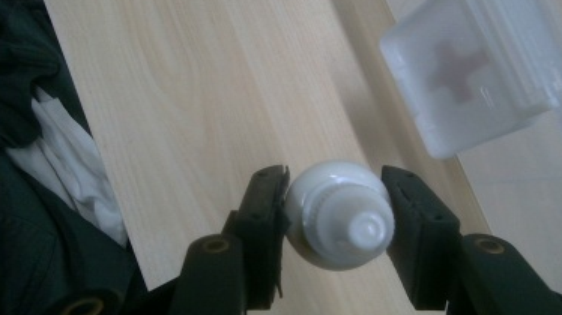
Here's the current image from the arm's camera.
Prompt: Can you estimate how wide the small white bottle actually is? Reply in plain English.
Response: The small white bottle has a width of 28 mm.

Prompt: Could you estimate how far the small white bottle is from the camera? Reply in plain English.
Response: From where the picture was taken, the small white bottle is about 74 mm away.

